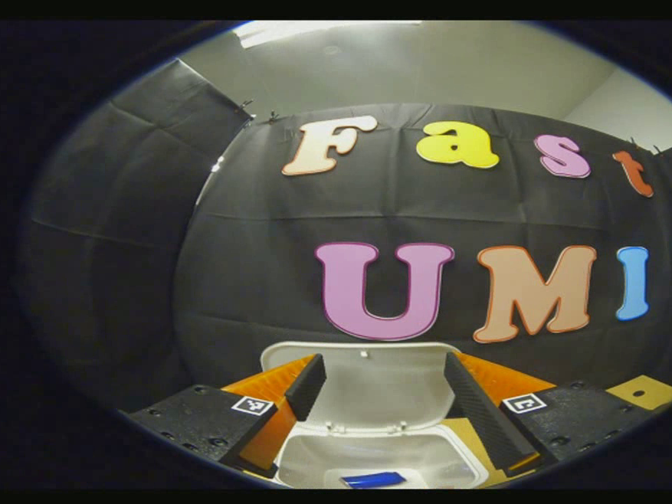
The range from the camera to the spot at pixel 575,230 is 371 mm.
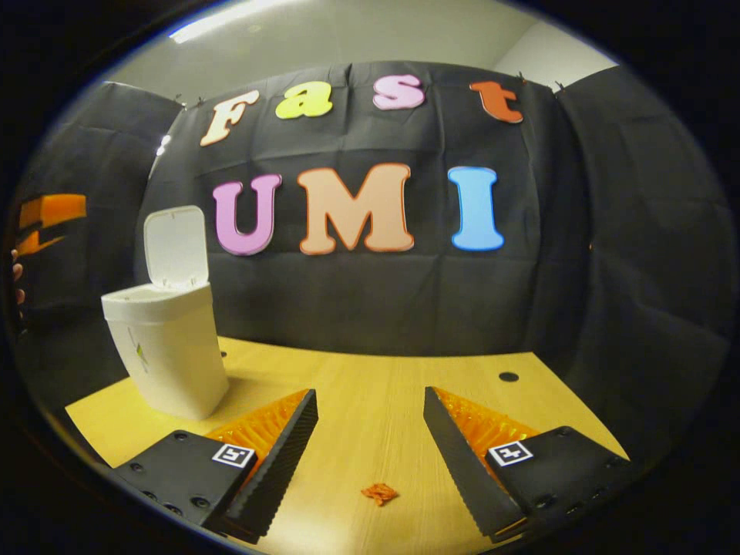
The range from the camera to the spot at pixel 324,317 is 757 mm.
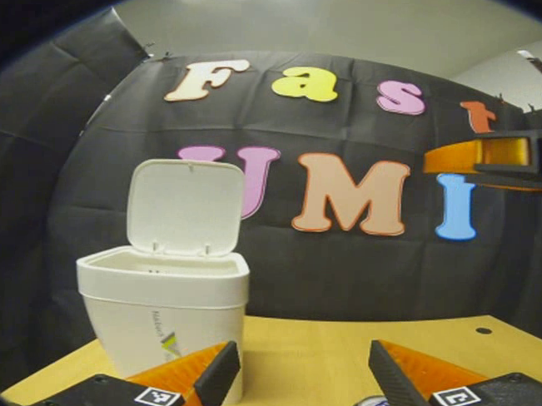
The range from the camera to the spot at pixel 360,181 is 738 mm.
